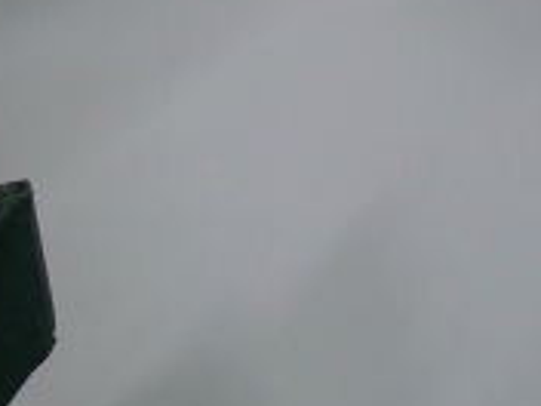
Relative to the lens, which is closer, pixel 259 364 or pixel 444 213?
pixel 259 364

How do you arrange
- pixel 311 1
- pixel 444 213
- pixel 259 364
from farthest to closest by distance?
pixel 311 1
pixel 444 213
pixel 259 364

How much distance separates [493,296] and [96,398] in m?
0.093

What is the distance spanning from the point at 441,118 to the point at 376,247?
0.050 metres

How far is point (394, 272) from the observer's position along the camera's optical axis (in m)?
0.158

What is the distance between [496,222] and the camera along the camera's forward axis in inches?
6.73

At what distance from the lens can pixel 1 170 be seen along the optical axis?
0.522 ft

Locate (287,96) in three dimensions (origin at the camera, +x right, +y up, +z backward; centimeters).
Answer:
(0.5, 2.9, -18.4)

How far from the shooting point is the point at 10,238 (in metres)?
0.086

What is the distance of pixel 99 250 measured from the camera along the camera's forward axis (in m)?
0.151

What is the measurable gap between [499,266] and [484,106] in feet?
0.177

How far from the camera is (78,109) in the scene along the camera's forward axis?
172 millimetres

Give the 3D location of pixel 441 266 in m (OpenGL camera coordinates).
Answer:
(0.042, -0.016, -0.161)

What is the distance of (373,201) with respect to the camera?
169 millimetres

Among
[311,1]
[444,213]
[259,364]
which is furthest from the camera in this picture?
[311,1]

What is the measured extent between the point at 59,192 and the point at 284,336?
0.203 feet

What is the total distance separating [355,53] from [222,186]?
0.207ft

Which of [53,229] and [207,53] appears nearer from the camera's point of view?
[53,229]

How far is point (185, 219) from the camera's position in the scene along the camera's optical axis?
0.158 m

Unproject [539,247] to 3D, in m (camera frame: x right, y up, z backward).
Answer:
(0.070, -0.012, -0.168)

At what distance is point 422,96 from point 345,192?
4.4 cm

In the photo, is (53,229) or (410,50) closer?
(53,229)

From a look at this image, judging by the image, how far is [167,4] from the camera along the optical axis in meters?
0.197
